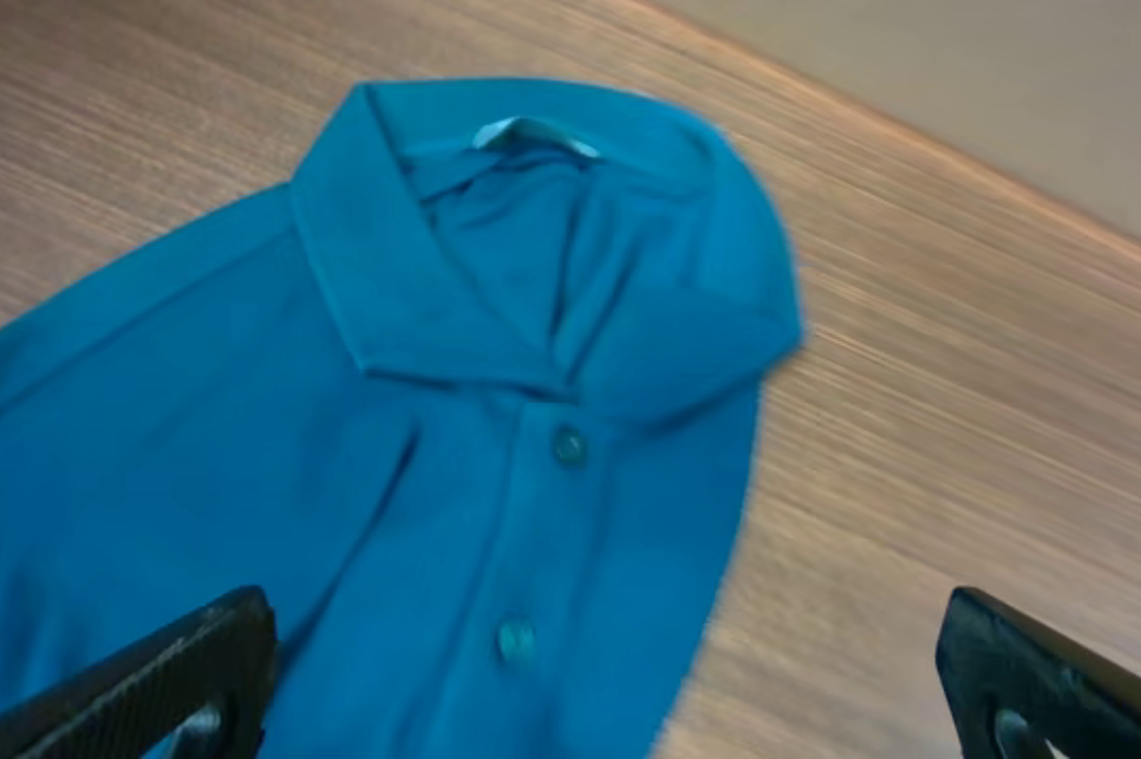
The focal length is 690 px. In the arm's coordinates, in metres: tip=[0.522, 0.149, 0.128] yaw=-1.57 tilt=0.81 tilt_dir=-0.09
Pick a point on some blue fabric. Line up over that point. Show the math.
Blue fabric: pixel (266, 416)
Going straight down, the gripper lands at: (569, 626)
Offset right in the image ~ -0.103 m
Offset up in the image ~ 0.064 m
Image right, in the arm's axes = (cos(yaw), sin(yaw)) = (cos(-1.57), sin(-1.57)) = (0.001, -1.000)
Image up, in the arm's axes = (-sin(yaw), cos(yaw)) = (1.000, 0.001)
Move = offset right * image right + offset up * image up = -0.103 * (0.001, -1.000) + 0.064 * (1.000, 0.001) = (0.064, 0.103) m
Target = tip + move = (0.522, 0.149) + (0.064, 0.103) = (0.586, 0.252) m
Length of the move = sqrt(0.064**2 + 0.103**2) = 0.121 m
Lined up to begin with (within 0.02 m)? 0.121 >= 0.02, so no
